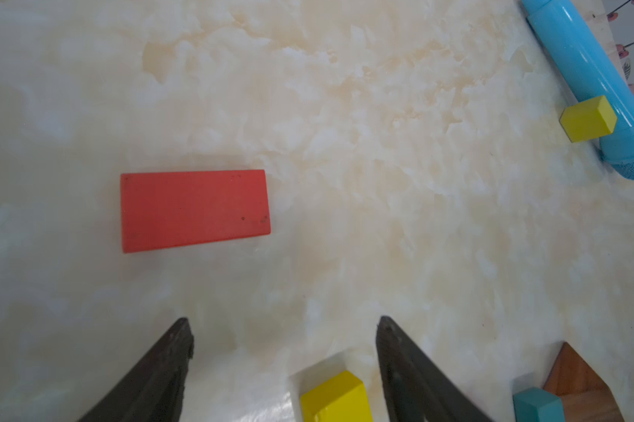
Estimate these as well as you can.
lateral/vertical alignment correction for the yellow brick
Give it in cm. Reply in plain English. That's 2.4cm right and 5.0cm down.
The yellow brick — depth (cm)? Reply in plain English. It's 12.2cm away.
